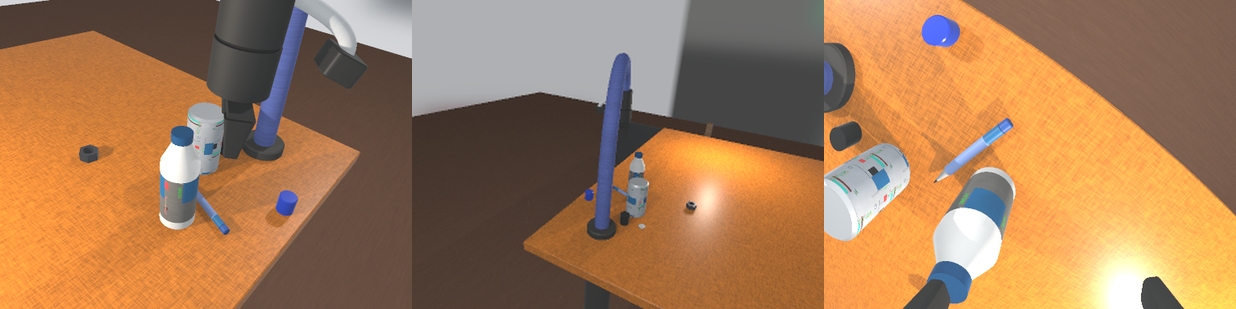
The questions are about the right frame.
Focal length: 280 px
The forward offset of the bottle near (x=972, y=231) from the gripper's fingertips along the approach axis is 9.4 cm.
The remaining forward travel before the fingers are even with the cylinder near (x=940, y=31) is 17.5 cm.
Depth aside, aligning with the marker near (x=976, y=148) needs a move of 8.3 cm left and 0.8 cm up.
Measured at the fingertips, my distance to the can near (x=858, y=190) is 20.9 cm.
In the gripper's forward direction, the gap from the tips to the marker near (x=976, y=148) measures 20.1 cm.
